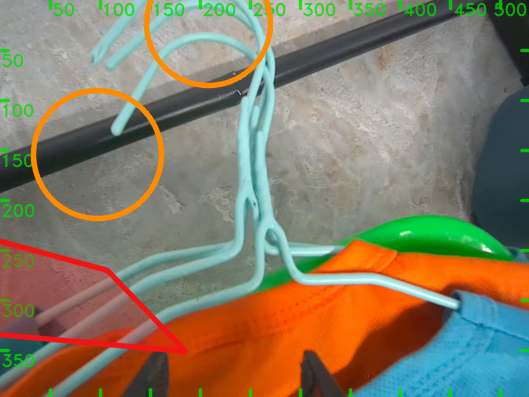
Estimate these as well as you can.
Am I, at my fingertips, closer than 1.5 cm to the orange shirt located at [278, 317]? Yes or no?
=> no
